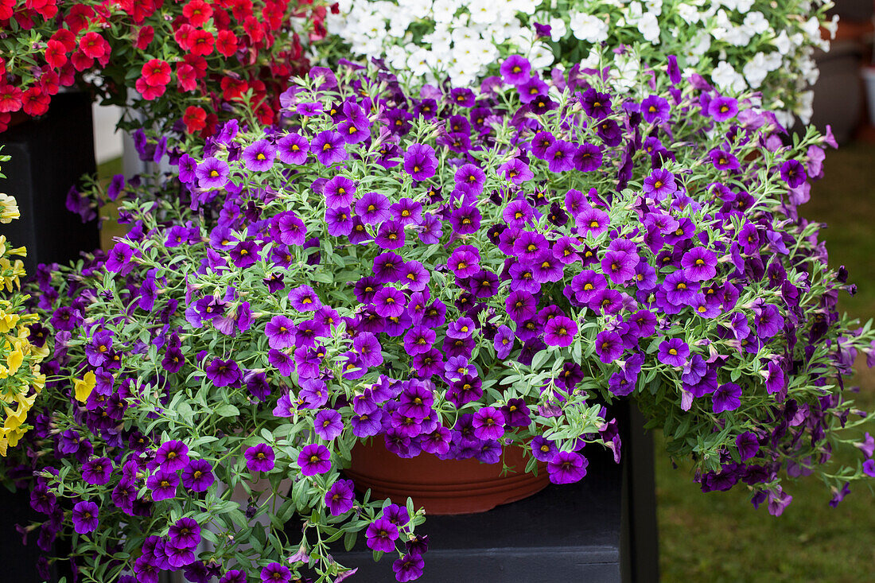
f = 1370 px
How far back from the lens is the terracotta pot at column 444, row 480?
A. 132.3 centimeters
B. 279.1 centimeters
A.
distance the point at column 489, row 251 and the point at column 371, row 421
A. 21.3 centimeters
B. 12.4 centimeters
A.
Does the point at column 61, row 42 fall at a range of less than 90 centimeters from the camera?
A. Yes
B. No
B.
